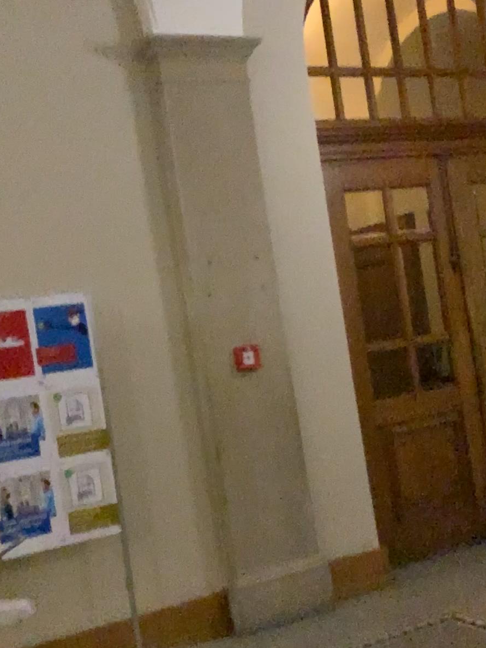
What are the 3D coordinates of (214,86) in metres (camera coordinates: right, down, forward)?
(-0.17, -1.35, 5.04)

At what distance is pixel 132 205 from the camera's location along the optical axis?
485 cm

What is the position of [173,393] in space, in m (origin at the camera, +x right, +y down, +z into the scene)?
(-0.39, 0.38, 4.82)

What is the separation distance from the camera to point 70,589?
4.39 metres

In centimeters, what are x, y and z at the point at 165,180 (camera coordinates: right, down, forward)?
(-44, -80, 490)

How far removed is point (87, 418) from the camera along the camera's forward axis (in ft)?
14.0

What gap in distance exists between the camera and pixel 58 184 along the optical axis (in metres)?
4.64

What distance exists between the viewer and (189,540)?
15.7 feet

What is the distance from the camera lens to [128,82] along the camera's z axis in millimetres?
4899

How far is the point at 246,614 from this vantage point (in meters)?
4.74

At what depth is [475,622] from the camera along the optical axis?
4.33 m

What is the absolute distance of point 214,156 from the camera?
4.97 m
